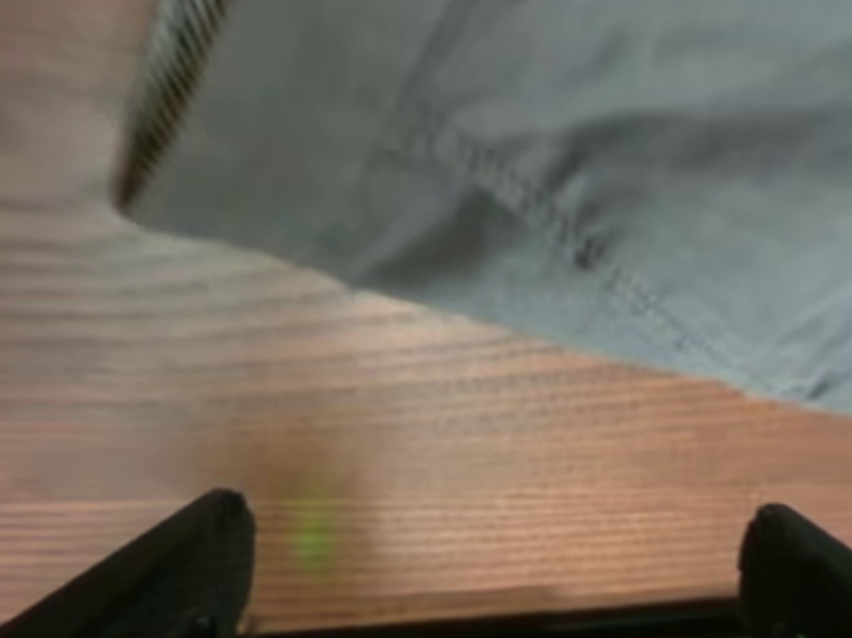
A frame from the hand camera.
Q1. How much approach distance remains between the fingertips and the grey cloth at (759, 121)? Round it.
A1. 10 centimeters

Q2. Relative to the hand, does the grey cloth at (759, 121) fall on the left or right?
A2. Right

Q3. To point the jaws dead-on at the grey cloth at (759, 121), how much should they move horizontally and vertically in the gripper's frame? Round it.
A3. Right by 6 centimeters, up by 3 centimeters

